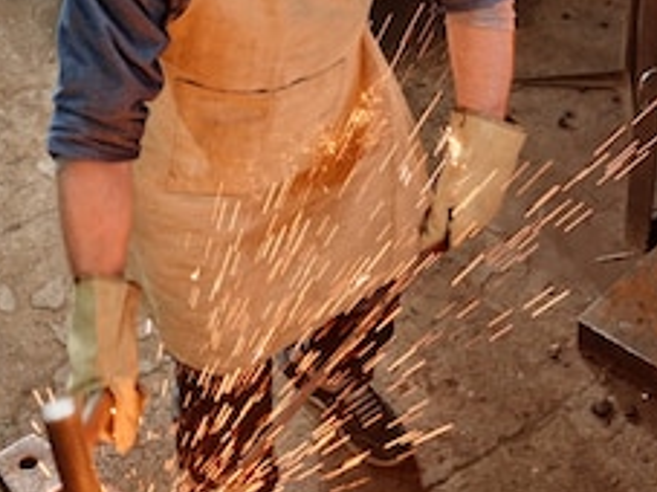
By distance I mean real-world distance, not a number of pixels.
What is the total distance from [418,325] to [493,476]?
0.52 m

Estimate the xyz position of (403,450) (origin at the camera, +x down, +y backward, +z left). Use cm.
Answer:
(49, -404, -18)

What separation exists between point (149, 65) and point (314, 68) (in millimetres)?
383

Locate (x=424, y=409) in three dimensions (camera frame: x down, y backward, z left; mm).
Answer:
(402, -4130, -237)

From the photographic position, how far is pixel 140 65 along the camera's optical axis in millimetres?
2815

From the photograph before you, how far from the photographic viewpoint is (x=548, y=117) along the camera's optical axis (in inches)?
192

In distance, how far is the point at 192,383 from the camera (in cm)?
357

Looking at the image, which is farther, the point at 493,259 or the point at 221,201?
the point at 493,259

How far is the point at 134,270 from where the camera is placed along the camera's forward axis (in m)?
3.43

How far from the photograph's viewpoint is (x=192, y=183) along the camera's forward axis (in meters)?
3.18

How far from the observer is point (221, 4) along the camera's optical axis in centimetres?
290

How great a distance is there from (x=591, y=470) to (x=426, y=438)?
40cm

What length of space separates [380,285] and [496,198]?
0.32 metres

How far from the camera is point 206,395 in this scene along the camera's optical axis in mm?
3585

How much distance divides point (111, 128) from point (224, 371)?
78cm

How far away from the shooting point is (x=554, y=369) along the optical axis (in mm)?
4209

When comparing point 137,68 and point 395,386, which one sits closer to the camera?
point 137,68

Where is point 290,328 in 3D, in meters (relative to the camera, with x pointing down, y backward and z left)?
(0.17, -3.46, 0.08)

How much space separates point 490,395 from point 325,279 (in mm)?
900

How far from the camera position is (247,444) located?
3.74m

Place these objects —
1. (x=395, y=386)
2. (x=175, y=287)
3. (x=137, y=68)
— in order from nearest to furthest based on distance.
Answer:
1. (x=137, y=68)
2. (x=175, y=287)
3. (x=395, y=386)

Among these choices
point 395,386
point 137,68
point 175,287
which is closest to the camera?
point 137,68
